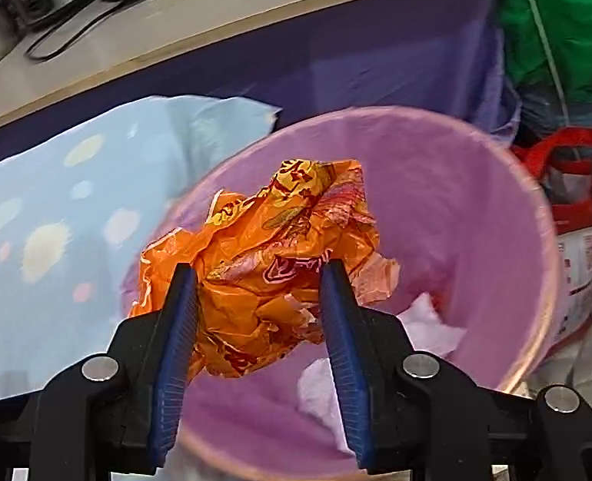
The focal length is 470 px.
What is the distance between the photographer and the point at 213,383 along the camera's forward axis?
283mm

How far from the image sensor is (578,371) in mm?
794

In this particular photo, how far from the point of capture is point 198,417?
0.241m

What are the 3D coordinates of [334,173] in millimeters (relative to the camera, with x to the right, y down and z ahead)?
(11, -19, 133)

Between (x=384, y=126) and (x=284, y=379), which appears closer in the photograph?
(x=384, y=126)

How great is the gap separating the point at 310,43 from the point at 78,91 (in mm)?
308

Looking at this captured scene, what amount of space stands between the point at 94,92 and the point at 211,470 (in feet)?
1.539

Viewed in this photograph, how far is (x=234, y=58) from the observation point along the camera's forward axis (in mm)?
596

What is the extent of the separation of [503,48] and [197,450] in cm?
61.5

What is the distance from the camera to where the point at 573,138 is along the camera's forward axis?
0.640 m

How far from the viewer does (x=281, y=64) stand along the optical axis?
606 mm

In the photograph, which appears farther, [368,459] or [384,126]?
[384,126]

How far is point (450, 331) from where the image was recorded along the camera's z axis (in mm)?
365

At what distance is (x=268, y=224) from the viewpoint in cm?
13.0

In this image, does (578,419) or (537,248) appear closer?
(578,419)

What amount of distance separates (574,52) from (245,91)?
46.9 centimetres

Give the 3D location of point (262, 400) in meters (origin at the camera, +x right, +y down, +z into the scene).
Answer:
(-0.021, 0.109, 0.311)

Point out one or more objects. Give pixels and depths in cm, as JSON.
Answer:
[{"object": "pink bin", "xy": [488, 198], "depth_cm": 28.2}, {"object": "crumpled orange wrapper", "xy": [273, 252], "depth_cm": 12.1}]
